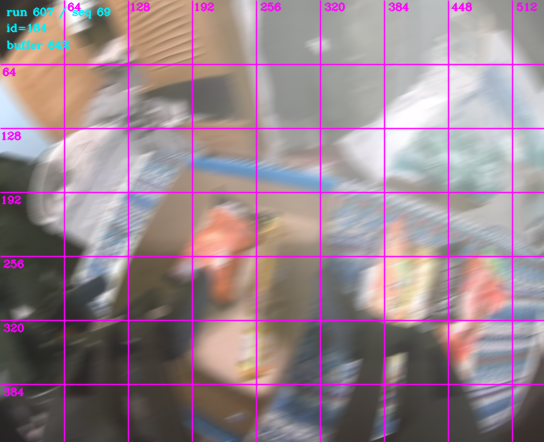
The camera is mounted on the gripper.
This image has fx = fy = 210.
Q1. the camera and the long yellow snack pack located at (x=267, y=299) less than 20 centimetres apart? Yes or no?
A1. no

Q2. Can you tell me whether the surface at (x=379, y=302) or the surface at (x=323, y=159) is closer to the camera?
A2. the surface at (x=379, y=302)

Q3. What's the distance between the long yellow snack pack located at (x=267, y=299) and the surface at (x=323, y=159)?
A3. 60.0 centimetres

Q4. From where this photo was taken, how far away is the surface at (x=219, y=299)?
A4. 27.3 centimetres

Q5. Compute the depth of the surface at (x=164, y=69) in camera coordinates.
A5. 54.2 centimetres

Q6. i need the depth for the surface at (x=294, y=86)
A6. 40.9 centimetres

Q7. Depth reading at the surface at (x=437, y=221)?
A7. 25.8 centimetres

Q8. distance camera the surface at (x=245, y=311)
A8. 28.0 centimetres

